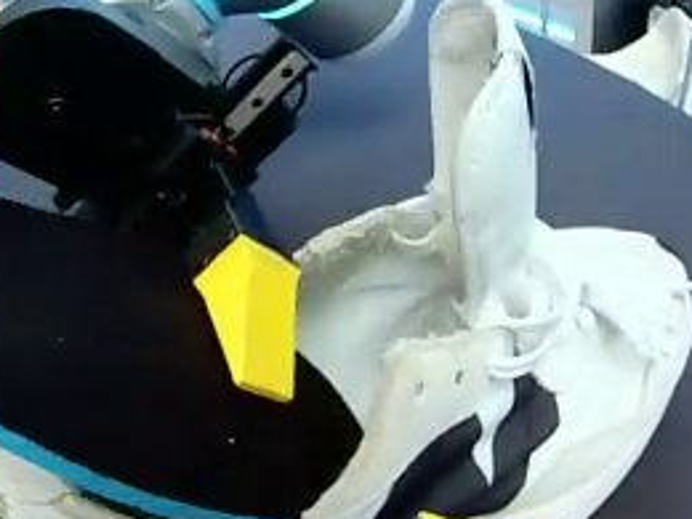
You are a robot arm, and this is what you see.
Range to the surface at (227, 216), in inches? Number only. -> 6.1
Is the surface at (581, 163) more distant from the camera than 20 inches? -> no
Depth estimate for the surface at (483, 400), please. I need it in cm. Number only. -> 14.5
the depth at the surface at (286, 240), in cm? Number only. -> 33.5
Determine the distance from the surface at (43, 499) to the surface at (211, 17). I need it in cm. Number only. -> 25.6
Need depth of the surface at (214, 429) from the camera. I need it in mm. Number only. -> 115
